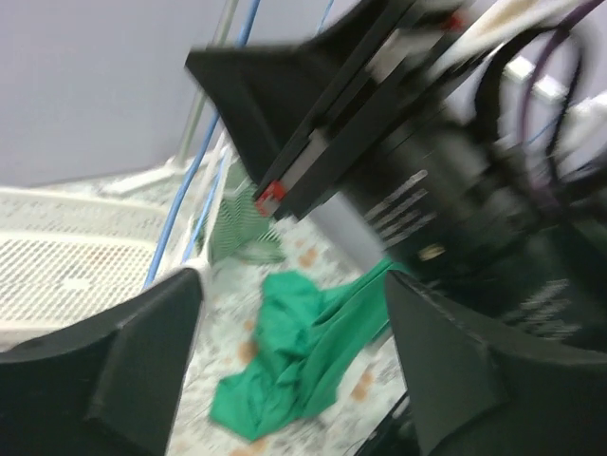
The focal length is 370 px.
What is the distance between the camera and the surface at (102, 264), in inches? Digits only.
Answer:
25.2
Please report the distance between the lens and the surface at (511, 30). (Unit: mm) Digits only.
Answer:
111
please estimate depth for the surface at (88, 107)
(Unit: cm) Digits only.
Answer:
67.3
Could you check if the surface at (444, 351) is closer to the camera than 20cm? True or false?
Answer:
True
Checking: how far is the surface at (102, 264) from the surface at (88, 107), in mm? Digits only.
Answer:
288
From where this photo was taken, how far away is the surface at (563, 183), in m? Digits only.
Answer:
0.126
